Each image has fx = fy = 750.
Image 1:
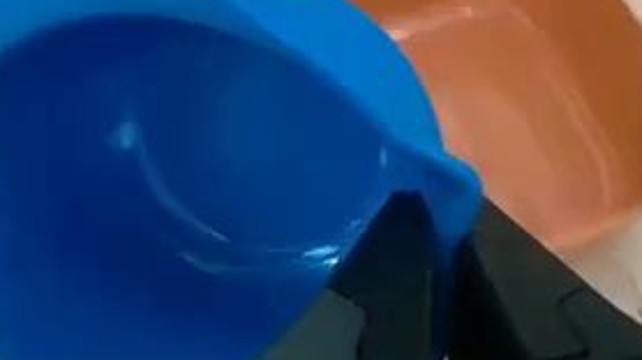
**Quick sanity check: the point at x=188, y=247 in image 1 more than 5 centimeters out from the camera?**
Yep.

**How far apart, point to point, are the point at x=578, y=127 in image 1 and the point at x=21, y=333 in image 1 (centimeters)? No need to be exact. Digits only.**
22

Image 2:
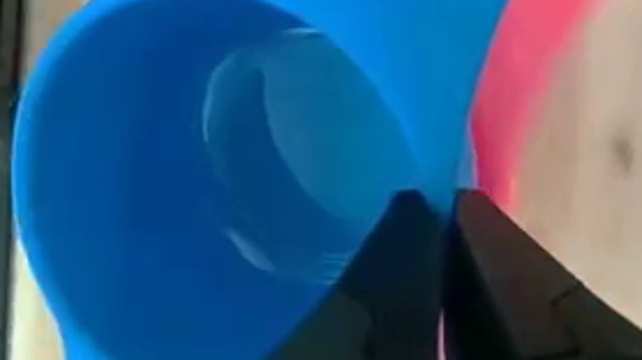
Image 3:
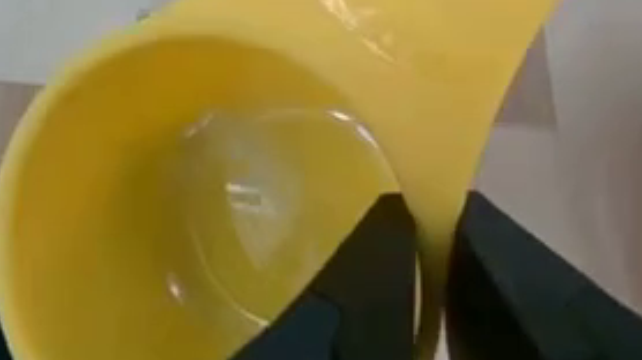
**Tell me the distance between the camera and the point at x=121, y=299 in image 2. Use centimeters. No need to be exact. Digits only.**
14

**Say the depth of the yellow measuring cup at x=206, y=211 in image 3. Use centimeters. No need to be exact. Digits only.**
12

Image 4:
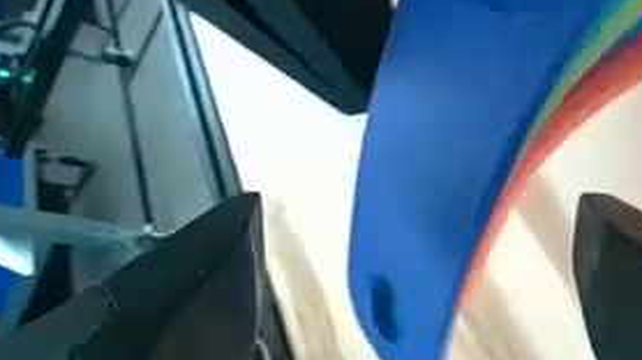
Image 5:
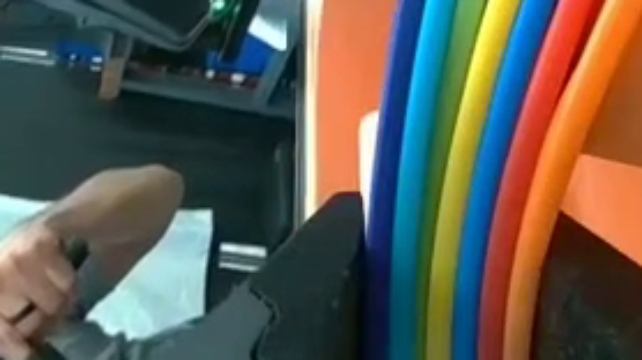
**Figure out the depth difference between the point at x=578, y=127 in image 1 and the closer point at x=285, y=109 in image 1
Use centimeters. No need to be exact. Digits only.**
16

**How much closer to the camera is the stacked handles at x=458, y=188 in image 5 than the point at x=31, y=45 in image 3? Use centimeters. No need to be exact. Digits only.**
14

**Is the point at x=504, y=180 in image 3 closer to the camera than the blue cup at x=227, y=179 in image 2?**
Nope.

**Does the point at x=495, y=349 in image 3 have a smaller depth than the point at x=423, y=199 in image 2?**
Yep.

